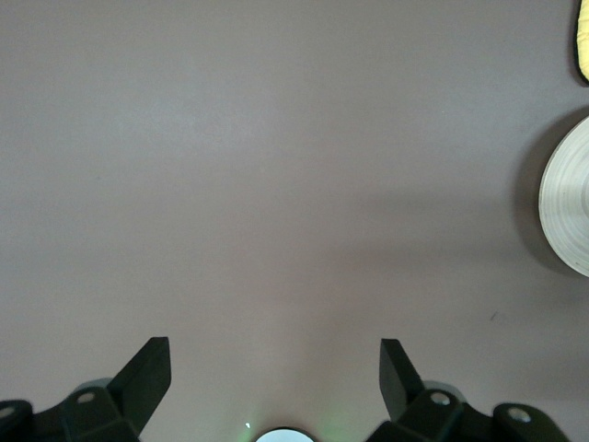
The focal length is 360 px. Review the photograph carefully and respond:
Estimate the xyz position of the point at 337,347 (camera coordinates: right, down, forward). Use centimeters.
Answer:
(7.5, 23.1, 67.0)

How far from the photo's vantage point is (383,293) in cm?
64.7

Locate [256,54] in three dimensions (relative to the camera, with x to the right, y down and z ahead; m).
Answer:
(-0.066, -0.275, 0.574)

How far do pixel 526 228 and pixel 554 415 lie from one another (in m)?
0.38

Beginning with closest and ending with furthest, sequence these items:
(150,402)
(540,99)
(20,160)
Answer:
(150,402) < (540,99) < (20,160)

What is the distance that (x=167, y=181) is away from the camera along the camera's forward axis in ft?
2.03

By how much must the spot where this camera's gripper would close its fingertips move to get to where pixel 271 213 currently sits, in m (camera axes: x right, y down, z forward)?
(-0.036, -0.083, 0.459)

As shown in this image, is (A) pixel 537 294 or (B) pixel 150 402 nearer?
(B) pixel 150 402

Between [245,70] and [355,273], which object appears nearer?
[245,70]

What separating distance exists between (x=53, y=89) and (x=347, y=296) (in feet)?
2.03

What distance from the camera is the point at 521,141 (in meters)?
0.59

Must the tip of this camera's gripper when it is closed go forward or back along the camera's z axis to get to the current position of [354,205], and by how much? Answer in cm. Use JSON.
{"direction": "forward", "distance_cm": 45.3}

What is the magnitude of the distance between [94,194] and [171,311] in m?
0.25

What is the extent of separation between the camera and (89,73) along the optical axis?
58.7cm

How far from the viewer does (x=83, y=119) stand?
0.60m

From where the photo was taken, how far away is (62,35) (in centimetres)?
57.8

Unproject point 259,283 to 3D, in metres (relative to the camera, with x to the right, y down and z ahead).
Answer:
(-0.068, 0.106, 0.650)

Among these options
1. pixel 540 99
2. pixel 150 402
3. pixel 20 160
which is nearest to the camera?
pixel 150 402

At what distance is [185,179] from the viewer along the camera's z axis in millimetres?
617

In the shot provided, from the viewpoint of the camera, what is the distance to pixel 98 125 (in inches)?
23.77

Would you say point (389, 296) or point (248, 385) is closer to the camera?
point (389, 296)

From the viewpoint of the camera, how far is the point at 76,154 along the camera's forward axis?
2.015ft

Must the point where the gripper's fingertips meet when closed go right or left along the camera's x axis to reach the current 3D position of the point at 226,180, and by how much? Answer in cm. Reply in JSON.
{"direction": "left", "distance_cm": 11.1}

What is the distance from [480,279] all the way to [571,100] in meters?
0.33

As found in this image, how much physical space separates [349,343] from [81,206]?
54.7 centimetres

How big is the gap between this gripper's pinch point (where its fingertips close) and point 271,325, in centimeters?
51.8

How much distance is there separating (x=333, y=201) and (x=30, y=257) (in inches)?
22.28
